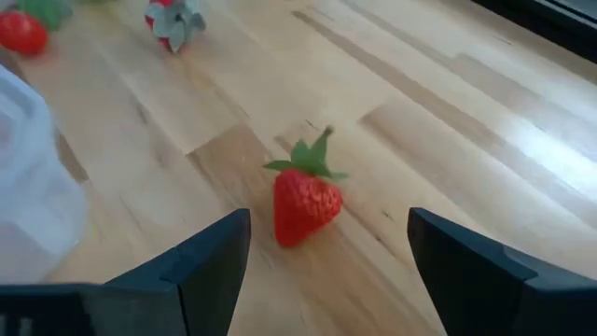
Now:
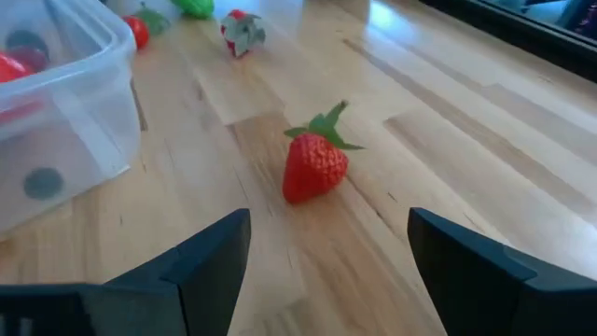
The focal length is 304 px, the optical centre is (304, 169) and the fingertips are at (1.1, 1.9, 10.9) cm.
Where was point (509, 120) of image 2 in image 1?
[481, 98]
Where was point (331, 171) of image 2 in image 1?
[329, 213]
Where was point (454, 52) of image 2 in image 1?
[414, 16]
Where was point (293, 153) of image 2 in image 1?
[282, 198]
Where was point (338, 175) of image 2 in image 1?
[335, 213]
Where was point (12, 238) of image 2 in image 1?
out of view
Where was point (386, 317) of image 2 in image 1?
out of view
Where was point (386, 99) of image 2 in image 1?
[356, 90]
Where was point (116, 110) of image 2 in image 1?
[52, 190]
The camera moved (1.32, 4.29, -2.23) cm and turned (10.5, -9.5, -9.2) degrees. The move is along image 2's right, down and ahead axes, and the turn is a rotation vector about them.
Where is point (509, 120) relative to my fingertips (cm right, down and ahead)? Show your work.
Match in image 1: (481, 98)
Lens distortion: small
With the camera's turn undone = (481, 98) rotated by (-10.5, 9.5, 9.2) degrees = (558, 186)
Disparity in y = 186 - 120 = 66 px
Pixels from centre = 186 - 169 = 17 px
Depth = (focal length × move down - pixels from centre × move ahead) / disparity = (304 × 4.29 - 17 × (-2.23)) / 66 = (1304.16 - (-37.91)) / 66 = 1342.07 / 66 = 20.3 cm
Right of the camera ≈ 13.9 cm
Down from the camera ≈ -3.3 cm
From the fingertips = (right, down, depth) - fingertips = (13.9, -3.3, 20.3) - (1.1, 1.9, 10.9) = (12.8, -5.2, 9.4) cm
Would the fingertips close on that exact spot? no
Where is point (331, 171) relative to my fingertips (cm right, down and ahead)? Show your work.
Match in image 1: (329, 213)
Lens distortion: small
With the camera's turn undone = (329, 213) rotated by (-10.5, 9.5, 9.2) degrees = (371, 282)
Disparity in y = 282 - 171 = 111 px
Pixels from centre = 282 - 169 = 113 px
Depth = (focal length × move down - pixels from centre × move ahead) / disparity = (304 × 4.29 - 113 × (-2.23)) / 111 = (1304.16 - (-251.99)) / 111 = 1556.15 / 111 = 14.0 cm
Right of the camera = (x - centre x) × depth / focal length = (331 - 304) × 14.0 / 304 = 1.2 cm
Down from the camera = (y - centre y) × depth / focal length = (171 - 169) × 14.0 / 304 = 0.1 cm
From the fingertips = (right, down, depth) - fingertips = (1.2, 0.1, 14.0) - (1.1, 1.9, 10.9) = (0.1, -1.8, 3.1) cm
Would the fingertips close on that exact spot? no
